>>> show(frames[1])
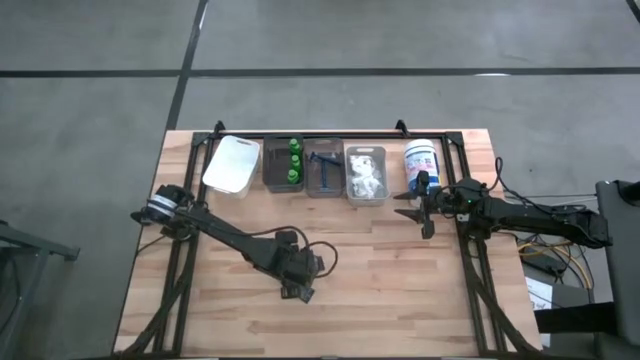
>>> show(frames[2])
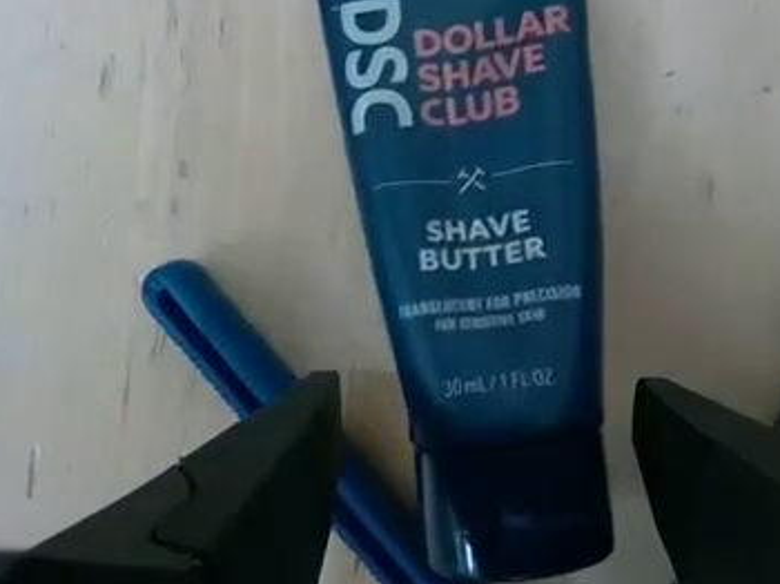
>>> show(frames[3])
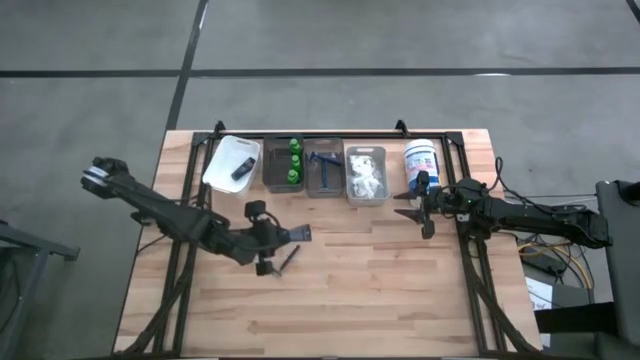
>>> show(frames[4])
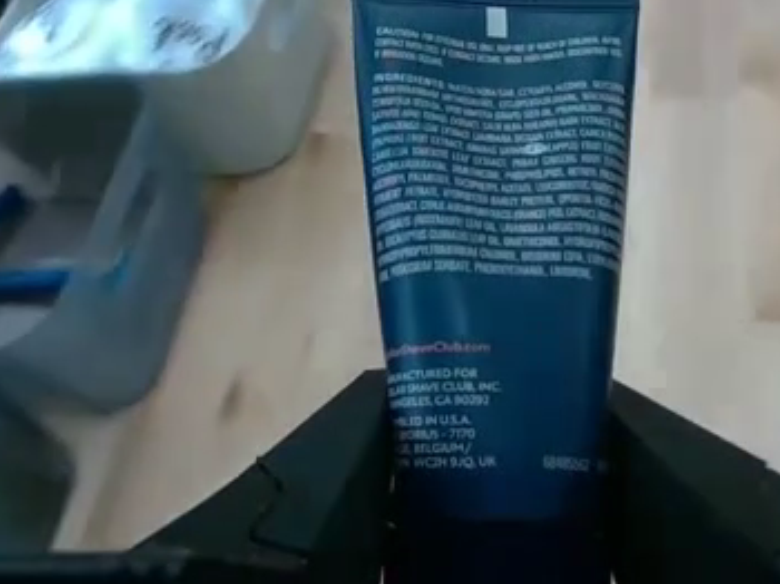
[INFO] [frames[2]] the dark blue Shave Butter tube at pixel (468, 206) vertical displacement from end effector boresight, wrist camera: 0.03 m up
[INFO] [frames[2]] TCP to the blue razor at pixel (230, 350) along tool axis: 0.01 m
